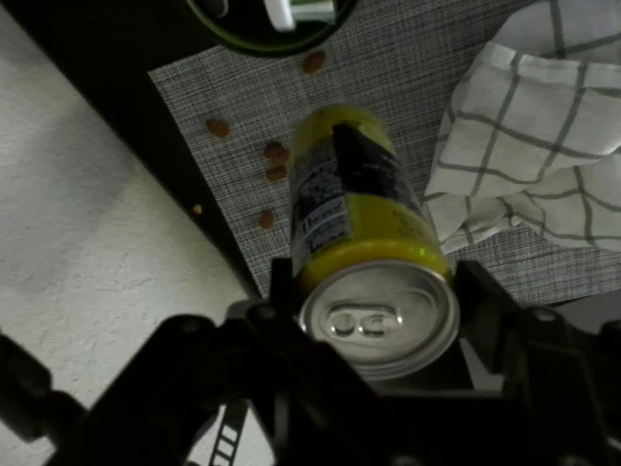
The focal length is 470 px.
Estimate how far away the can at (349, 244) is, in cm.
15.8
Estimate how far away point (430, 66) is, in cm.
33.2
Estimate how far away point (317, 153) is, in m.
0.20
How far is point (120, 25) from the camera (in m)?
0.33
